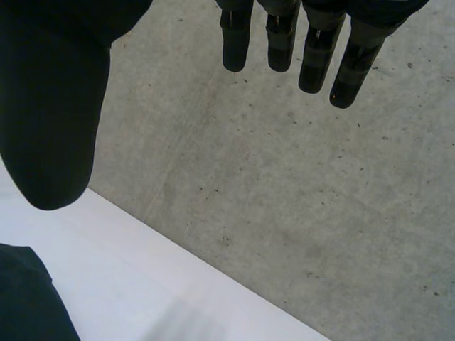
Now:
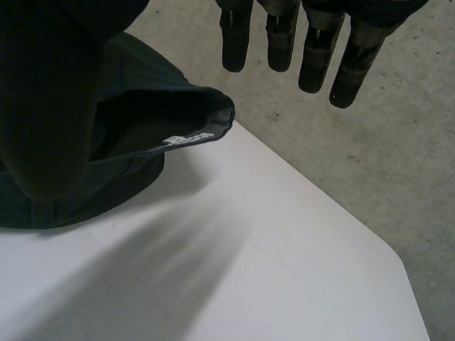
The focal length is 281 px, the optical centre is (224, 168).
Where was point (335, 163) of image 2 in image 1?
[296, 281]
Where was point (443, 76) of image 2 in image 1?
[373, 188]
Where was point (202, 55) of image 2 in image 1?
[142, 187]
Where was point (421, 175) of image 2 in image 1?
[382, 284]
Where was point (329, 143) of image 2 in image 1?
[285, 262]
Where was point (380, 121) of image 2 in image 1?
[329, 234]
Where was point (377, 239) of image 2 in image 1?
out of view
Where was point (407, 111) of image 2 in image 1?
[351, 223]
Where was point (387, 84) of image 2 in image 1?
[326, 199]
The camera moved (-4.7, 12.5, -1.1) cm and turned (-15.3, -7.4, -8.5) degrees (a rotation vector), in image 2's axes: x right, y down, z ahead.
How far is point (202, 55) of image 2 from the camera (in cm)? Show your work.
Match in image 1: (142, 187)
Lens distortion: small
With the camera's turn undone = (142, 187) rotated by (15.3, 7.4, 8.5) degrees = (183, 102)
Disparity in y = 102 − 55 = 47 px
Pixels from centre = 102 − 168 = -66 px
Depth = (focal length × move down − pixels from centre × move ahead) ÷ disparity = (281 × 12.5 − (-66) × (-1.1)) ÷ 47 = (3512.5 − 72.6) ÷ 47 = 3439.9 ÷ 47 = 73.2 cm
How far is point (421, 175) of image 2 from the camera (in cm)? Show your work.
Match in image 1: (382, 284)
Lens distortion: small
With the camera's turn undone = (382, 284) rotated by (15.3, 7.4, 8.5) degrees = (404, 233)
Disparity in y = 233 − 175 = 58 px
Pixels from centre = 233 − 168 = 65 px
Depth = (focal length × move down − pixels from centre × move ahead) ÷ disparity = (281 × 12.5 − 65 × (-1.1)) ÷ 58 = (3512.5 − (-71.5)) ÷ 58 = 3584 ÷ 58 = 61.8 cm
